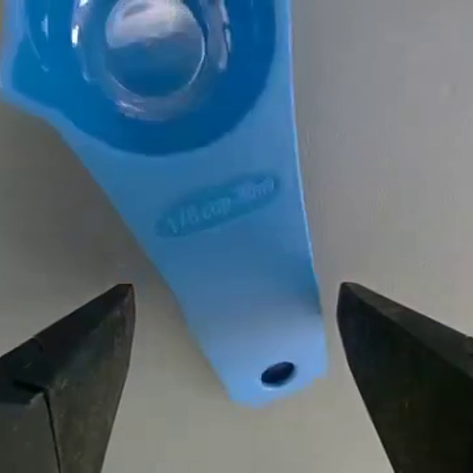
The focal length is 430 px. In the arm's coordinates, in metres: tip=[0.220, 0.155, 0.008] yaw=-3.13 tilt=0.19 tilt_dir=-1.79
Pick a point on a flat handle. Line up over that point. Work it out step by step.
Flat handle: pixel (241, 302)
Going straight down, the gripper lands at: (249, 312)
Offset right in the picture ≈ -0.003 m
Offset up in the picture ≈ 0.004 m
Picture right, in the arm's axes = (cos(yaw), sin(yaw)) = (cos(-3.13), sin(-3.13)) = (-1.000, -0.012)
Picture up, in the arm's axes = (-sin(yaw), cos(yaw)) = (0.012, -1.000)
Move = offset right × picture right + offset up × picture up = -0.003 × (-1.000, -0.012) + 0.004 × (0.012, -1.000) = (0.003, -0.004) m
Target = tip + move = (0.220, 0.155) + (0.003, -0.004) = (0.223, 0.151) m
Length of the move = √(0.003² + (-0.004)²) = 0.005 m
Already lined up (within 0.02 m)? 0.005 < 0.02, so yes
